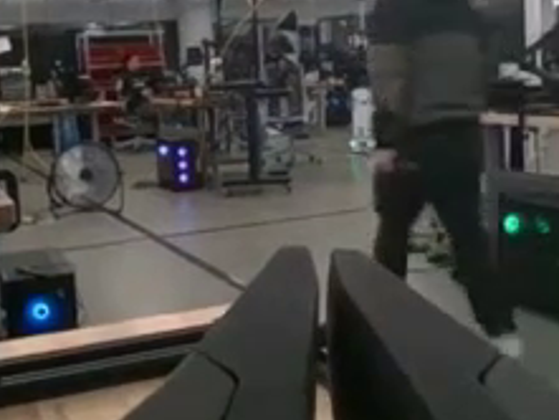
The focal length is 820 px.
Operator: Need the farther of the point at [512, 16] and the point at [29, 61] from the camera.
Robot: The point at [29, 61]
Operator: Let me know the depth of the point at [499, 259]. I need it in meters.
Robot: 3.59 metres
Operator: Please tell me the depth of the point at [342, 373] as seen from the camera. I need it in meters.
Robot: 0.10 metres
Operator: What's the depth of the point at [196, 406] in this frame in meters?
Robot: 0.07 metres
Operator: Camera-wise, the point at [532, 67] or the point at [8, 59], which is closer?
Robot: The point at [532, 67]
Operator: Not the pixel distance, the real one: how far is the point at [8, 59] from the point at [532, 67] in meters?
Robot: 3.23 metres
